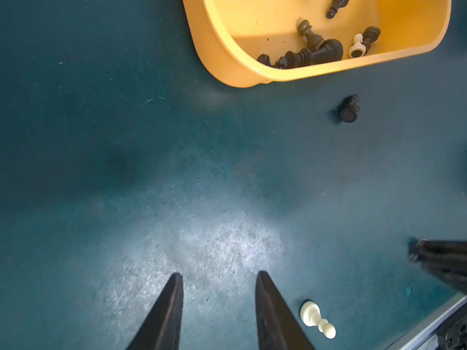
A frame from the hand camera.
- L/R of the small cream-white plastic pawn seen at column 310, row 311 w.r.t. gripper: Right
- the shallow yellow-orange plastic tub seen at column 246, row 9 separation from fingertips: 21 centimeters
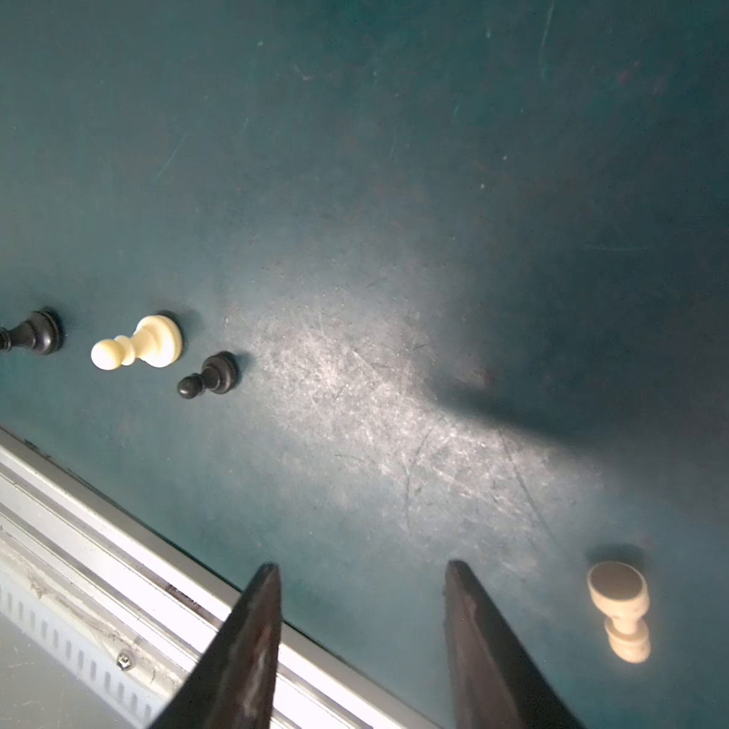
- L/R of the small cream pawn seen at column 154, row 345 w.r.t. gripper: Left
